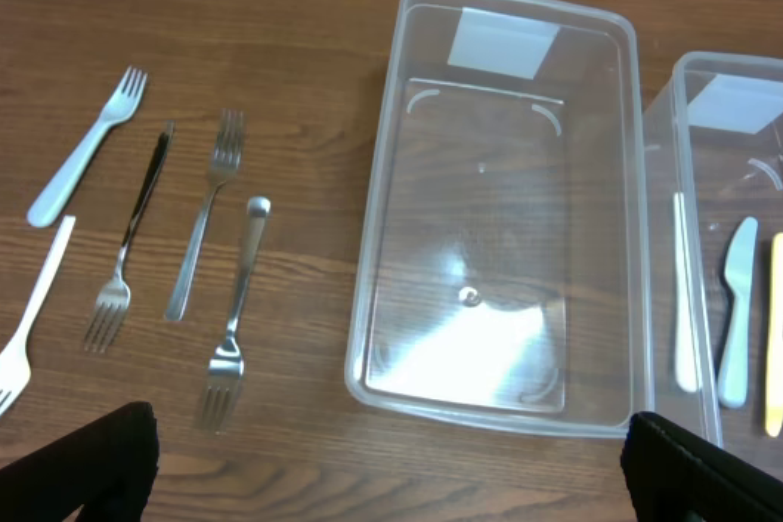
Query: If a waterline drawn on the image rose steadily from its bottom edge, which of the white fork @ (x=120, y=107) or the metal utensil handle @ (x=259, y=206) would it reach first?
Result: the metal utensil handle
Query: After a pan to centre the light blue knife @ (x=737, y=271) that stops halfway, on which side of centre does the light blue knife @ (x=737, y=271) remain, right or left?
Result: right
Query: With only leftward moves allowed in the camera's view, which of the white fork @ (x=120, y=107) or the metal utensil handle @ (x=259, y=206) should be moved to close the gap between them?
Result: the metal utensil handle
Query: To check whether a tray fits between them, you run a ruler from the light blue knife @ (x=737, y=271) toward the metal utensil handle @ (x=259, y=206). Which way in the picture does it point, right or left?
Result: left
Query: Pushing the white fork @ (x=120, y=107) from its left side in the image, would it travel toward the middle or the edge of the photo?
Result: the middle
